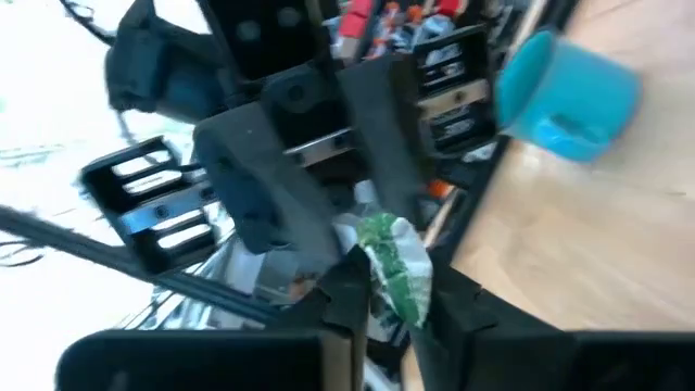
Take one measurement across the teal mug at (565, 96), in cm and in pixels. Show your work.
Actual size ~ 9.5 cm
Endpoints: (541, 146), (587, 52)
Size in pixels = sqrt((587 - 541)**2 + (146 - 52)**2) = 105 px
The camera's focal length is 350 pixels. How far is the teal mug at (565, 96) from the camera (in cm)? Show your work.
Depth = focal length * actual size / size in pixels = 350 * 9.5 / 105 = 31.7 cm
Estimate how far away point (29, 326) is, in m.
2.27
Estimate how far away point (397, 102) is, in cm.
14.1
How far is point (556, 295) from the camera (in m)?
0.33
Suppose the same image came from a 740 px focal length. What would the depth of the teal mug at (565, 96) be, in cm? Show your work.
Depth = focal length * actual size / size in pixels = 740 * 9.5 / 105 = 67.0 cm
